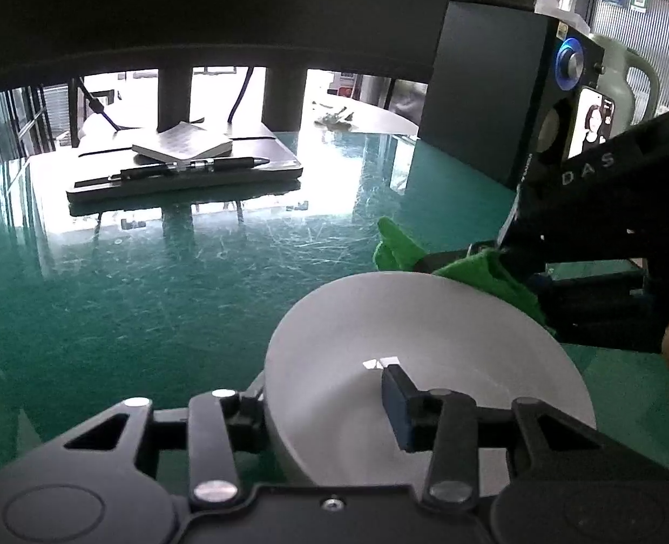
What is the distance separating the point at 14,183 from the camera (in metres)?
0.307

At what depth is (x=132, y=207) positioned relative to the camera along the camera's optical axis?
0.290m

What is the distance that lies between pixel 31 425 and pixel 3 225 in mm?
213

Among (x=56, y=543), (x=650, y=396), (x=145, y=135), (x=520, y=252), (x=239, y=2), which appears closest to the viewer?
(x=56, y=543)

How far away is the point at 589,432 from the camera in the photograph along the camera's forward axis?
0.070 metres

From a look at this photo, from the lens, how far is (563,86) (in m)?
0.397

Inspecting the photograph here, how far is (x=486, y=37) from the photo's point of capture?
1.420 feet

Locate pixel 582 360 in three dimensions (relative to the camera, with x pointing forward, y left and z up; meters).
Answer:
(0.210, -0.154, -0.054)

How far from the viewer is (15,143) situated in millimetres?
1326

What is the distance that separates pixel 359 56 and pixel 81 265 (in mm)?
318

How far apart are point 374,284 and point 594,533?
0.117 m

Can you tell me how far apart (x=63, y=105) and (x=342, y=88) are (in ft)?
6.775

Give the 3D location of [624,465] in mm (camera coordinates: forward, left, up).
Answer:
(55, -56, -37)

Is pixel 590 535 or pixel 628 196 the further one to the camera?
pixel 628 196

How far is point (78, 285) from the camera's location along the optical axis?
0.204 meters

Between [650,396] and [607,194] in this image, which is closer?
[607,194]

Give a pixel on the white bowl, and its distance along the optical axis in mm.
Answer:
(428, 338), 149 mm

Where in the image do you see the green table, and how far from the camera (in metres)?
[166, 295], 0.211 metres

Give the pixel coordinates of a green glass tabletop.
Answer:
(112, 284)

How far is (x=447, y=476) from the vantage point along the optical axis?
6.2 cm
